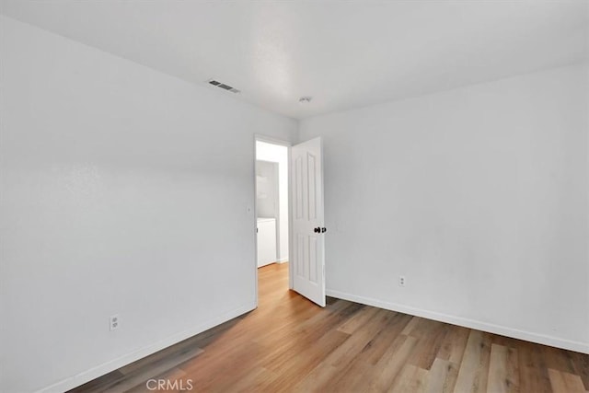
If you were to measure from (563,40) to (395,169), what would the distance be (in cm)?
173

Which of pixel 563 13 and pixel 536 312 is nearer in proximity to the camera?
pixel 563 13

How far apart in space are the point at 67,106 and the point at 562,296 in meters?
4.30

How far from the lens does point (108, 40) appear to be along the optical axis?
2.07 m

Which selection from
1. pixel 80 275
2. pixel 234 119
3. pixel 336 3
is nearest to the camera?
pixel 336 3

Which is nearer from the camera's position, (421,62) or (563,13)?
(563,13)

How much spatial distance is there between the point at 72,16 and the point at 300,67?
5.25 ft

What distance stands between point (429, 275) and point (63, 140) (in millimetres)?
3577

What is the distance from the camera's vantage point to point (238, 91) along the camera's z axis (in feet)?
10.0

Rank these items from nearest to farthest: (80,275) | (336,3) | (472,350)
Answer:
(336,3)
(80,275)
(472,350)

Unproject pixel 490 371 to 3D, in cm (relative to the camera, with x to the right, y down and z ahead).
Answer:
(151, 135, 220)

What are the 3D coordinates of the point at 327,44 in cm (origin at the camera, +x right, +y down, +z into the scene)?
(24, -112, 212)

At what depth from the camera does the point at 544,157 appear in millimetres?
2596

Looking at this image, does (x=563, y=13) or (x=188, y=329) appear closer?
(x=563, y=13)

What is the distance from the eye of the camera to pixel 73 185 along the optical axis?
6.77ft

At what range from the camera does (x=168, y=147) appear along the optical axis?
2650 millimetres

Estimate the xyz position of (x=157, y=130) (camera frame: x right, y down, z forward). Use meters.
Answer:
(-1.23, -0.60, 2.57)

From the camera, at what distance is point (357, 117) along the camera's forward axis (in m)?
3.69

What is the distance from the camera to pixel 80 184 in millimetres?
2098

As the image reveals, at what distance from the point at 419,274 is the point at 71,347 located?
10.7ft

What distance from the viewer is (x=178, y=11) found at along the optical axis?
174 centimetres

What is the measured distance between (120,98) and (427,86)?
287 centimetres

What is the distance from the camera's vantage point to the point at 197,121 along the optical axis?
9.48ft
